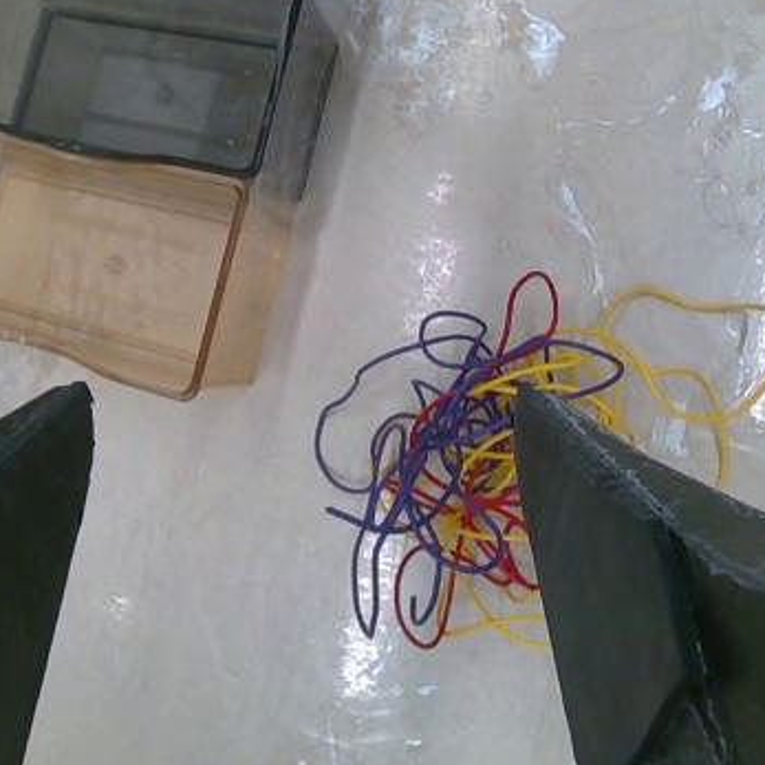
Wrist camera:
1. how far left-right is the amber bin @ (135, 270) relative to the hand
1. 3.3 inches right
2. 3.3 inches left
2.
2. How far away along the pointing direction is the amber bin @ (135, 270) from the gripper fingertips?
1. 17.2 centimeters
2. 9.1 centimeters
1.
